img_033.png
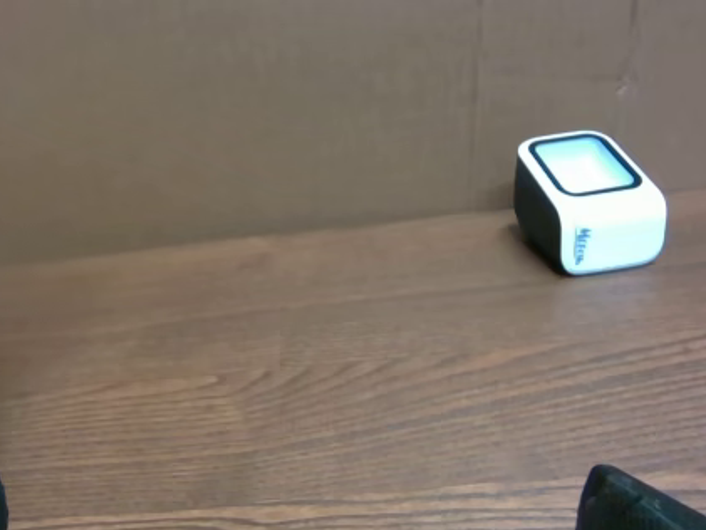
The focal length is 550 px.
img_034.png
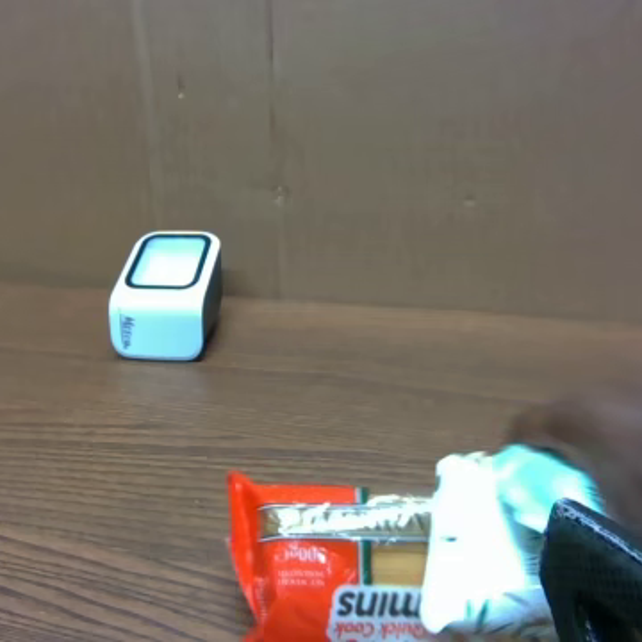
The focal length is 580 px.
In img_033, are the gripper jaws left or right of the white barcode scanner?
Left
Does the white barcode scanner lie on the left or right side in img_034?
Left
